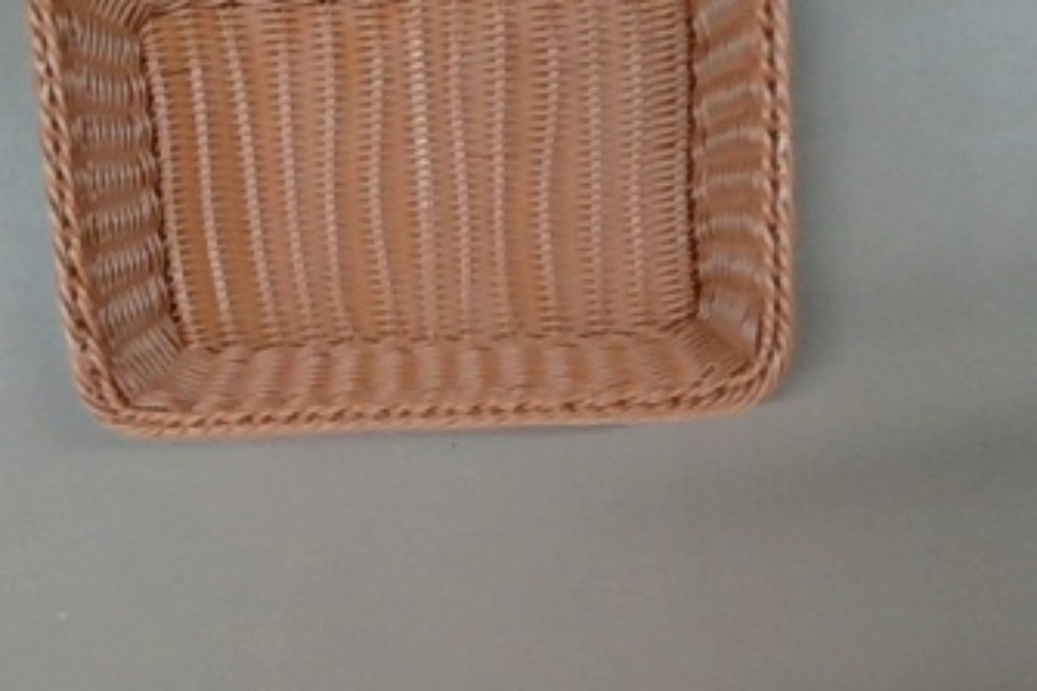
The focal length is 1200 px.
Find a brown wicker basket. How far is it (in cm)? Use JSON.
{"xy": [416, 156], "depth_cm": 61.0}
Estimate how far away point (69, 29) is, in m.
0.561
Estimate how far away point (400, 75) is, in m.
0.603
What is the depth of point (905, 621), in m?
0.650
